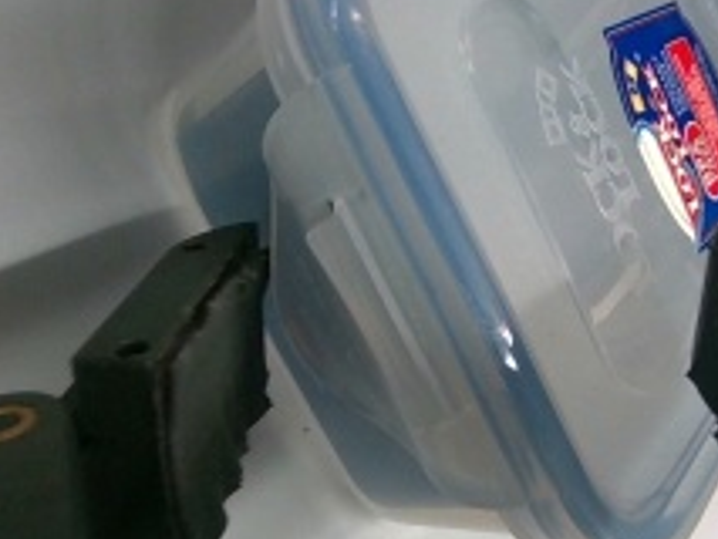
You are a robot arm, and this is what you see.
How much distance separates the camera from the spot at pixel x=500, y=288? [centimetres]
8 cm

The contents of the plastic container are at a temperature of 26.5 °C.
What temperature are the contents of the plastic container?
26.5 °C

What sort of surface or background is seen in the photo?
It is a plain, whitish-grey surface with some shadows on it.

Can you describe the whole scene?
A translucent plastic container with a blue-edged lid fills much of the view, tilted at an angle. A blue, red and white label is stuck on the lid, next to some raised lettering. Dark gripper jaws reach in from the left and right, and the background is plain and pale.

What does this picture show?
It shows a clear plastic food container with a clip-on lid, seen close up between the dark jaws of a gripper.

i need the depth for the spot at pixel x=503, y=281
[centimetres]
8 cm

